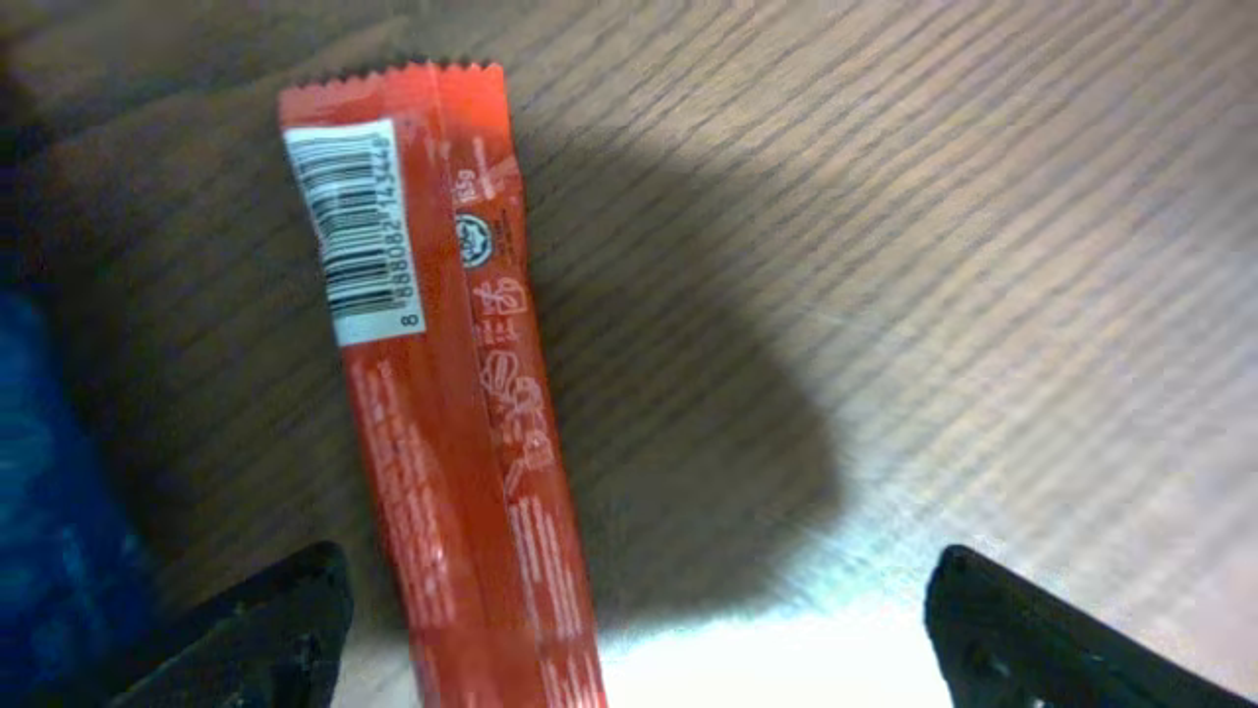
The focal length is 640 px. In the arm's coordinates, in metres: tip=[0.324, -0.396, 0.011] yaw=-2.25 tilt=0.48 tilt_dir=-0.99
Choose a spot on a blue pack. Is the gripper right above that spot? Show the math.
Blue pack: pixel (59, 494)
Where the gripper would land: (615, 549)
Offset right in the image ≈ -0.080 m
Offset up in the image ≈ 0.014 m
Image right, in the arm's axes = (cos(yaw), sin(yaw)) = (cos(-2.25), sin(-2.25)) = (-0.628, -0.778)
Image up, in the arm's axes = (-sin(yaw), cos(yaw)) = (0.778, -0.628)
Move = offset right × image right + offset up × image up = -0.080 × (-0.628, -0.778) + 0.014 × (0.778, -0.628) = (0.061, 0.053) m
Goal = tip + move = (0.324, -0.396) + (0.061, 0.053) = (0.385, -0.343) m
Distance to move = √(0.061² + 0.053²) = 0.081 m
Lined up (within 0.02 m)? 0.081 ≥ 0.02, so no
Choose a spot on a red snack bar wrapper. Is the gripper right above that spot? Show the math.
Red snack bar wrapper: pixel (474, 433)
Where the gripper would land: (615, 549)
Offset right in the image ≈ -0.023 m
Offset up in the image ≈ 0.022 m
Image right, in the arm's axes = (cos(yaw), sin(yaw)) = (cos(-2.25), sin(-2.25)) = (-0.628, -0.778)
Image up, in the arm's axes = (-sin(yaw), cos(yaw)) = (0.778, -0.628)
Move = offset right × image right + offset up × image up = -0.023 × (-0.628, -0.778) + 0.022 × (0.778, -0.628) = (0.032, 0.004) m
Goal = tip + move = (0.324, -0.396) + (0.032, 0.004) = (0.356, -0.392) m
Distance to move = √(0.032² + 0.004²) = 0.032 m
Lined up (within 0.02 m)? 0.032 ≥ 0.02, so no
